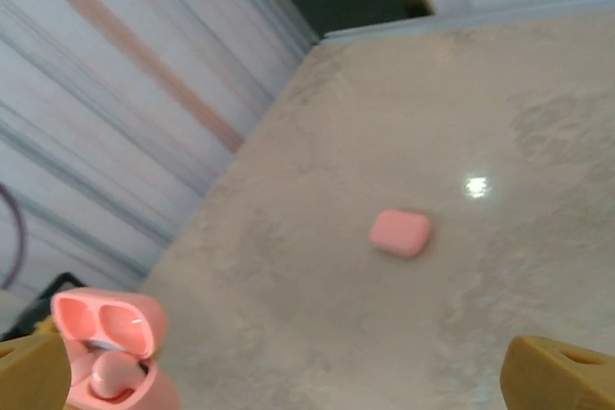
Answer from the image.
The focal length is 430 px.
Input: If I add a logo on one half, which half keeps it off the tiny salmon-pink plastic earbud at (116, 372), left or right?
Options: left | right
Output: right
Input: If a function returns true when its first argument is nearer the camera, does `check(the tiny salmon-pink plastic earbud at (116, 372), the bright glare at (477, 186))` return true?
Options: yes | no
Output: yes
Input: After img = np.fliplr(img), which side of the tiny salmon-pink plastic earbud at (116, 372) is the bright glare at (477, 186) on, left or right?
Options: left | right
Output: left
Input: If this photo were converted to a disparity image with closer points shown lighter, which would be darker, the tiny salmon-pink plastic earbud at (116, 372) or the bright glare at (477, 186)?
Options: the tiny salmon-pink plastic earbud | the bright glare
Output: the bright glare
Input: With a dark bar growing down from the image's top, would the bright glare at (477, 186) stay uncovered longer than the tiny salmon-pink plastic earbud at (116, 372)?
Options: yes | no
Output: no
